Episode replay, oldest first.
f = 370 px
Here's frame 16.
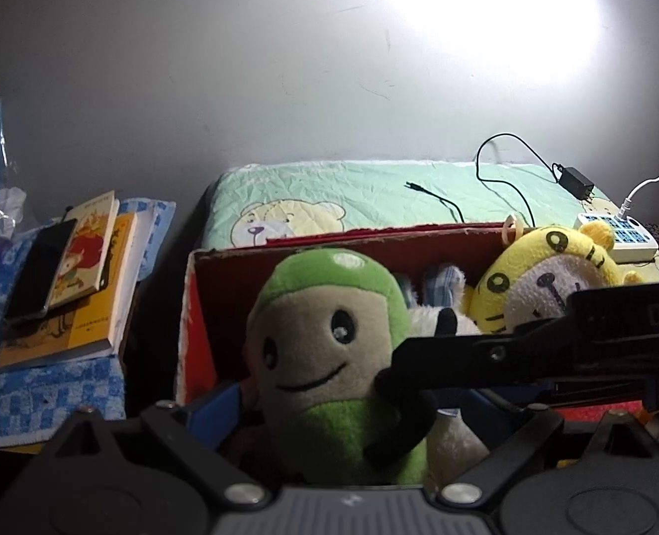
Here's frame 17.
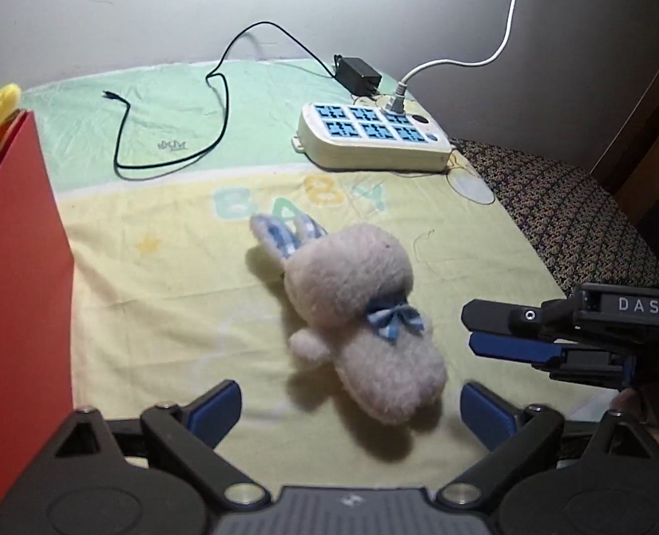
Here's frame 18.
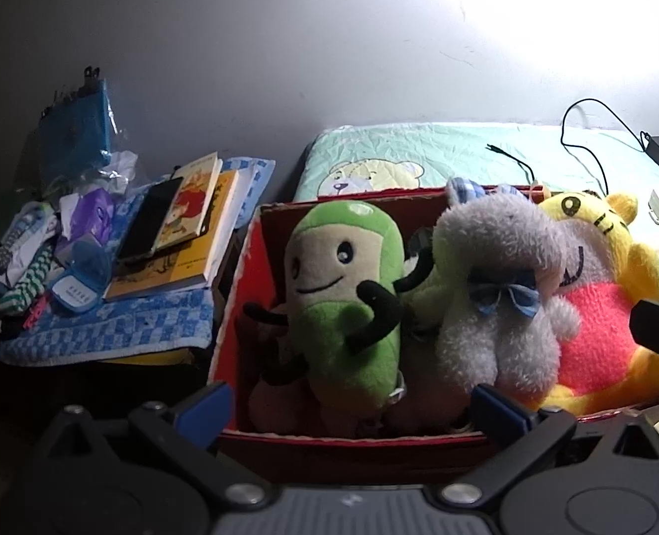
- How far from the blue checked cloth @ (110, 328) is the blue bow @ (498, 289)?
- 0.472 m
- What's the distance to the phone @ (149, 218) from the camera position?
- 0.519 m
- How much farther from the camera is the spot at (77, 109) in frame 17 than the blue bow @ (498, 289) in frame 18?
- 0.195 m
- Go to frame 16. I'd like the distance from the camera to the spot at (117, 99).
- 0.497 m
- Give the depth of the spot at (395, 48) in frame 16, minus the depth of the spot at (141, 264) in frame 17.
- 0.279 m
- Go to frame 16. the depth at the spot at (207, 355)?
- 0.223 m
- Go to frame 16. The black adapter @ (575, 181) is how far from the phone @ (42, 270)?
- 0.883 m
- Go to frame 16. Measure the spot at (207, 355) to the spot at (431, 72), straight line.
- 0.575 m
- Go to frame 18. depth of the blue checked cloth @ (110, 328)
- 0.437 m
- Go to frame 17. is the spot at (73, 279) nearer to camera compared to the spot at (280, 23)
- Yep
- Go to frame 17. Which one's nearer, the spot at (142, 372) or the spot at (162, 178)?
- The spot at (142, 372)
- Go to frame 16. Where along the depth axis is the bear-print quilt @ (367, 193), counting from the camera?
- 0.552 m
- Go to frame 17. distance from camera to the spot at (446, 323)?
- 0.273 m
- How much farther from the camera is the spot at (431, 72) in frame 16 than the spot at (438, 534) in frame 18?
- 0.515 m
